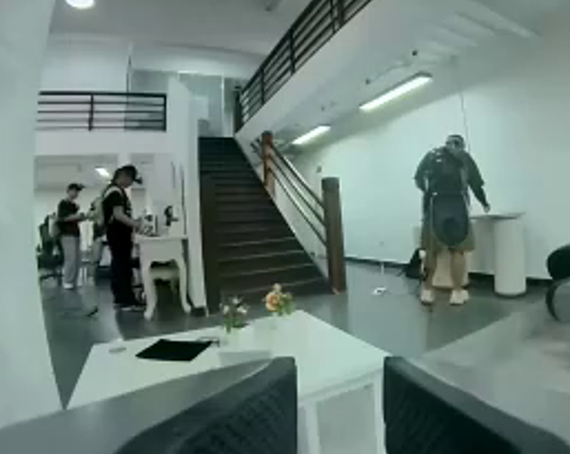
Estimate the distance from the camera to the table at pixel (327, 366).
0.86m.
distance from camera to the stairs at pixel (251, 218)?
4.56m.
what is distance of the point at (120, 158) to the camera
6.17m.
